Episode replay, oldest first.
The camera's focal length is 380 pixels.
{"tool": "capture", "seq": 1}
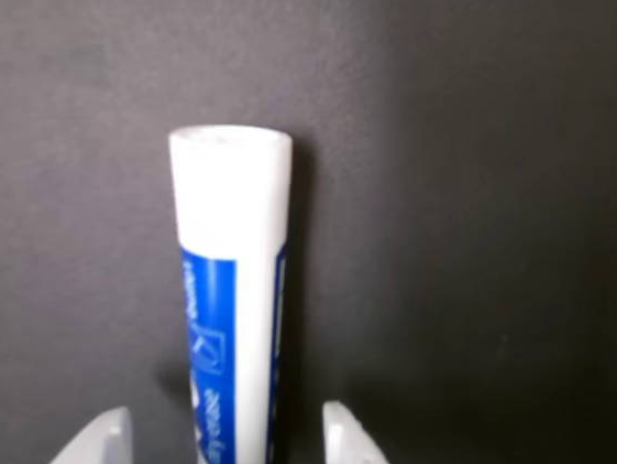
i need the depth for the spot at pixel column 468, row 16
6.4 cm
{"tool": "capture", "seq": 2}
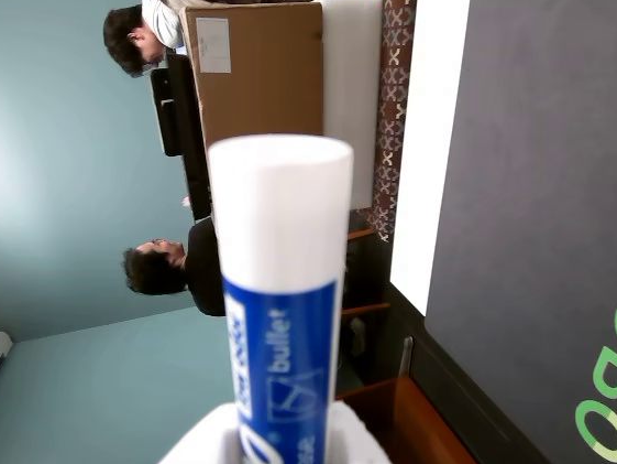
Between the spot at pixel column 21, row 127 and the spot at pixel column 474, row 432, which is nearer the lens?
The spot at pixel column 474, row 432
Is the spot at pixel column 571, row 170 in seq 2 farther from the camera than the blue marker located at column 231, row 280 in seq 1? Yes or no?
Yes
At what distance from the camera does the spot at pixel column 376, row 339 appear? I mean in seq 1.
8.7 cm
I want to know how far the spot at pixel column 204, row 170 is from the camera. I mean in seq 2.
75.3 cm
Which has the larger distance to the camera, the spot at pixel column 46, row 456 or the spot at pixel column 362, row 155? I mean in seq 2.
The spot at pixel column 46, row 456
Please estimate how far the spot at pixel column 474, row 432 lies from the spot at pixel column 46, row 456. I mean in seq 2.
212.4 cm
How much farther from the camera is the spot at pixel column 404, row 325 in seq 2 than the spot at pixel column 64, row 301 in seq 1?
169.4 cm
